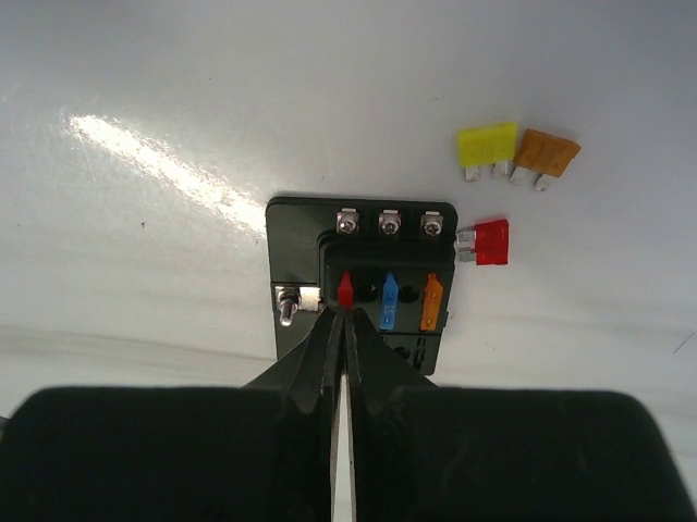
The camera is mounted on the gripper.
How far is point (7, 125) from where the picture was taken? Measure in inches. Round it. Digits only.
6

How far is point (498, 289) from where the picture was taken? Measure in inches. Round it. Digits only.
7

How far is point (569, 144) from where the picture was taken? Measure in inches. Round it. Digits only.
5

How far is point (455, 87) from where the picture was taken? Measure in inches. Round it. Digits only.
5

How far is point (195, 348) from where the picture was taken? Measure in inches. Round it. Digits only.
8

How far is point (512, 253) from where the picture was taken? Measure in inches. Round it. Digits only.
7

